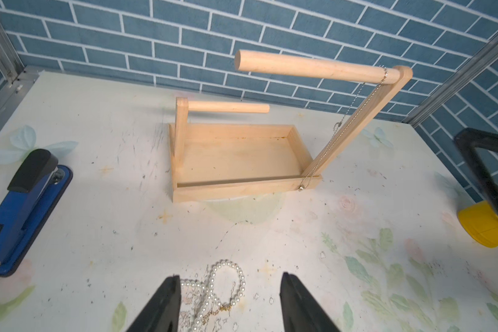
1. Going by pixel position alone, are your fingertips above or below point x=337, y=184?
below
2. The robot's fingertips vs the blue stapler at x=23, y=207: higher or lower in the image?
lower
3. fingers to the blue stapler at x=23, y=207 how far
about 31.5 cm
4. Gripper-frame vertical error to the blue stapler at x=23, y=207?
down 7.9 cm
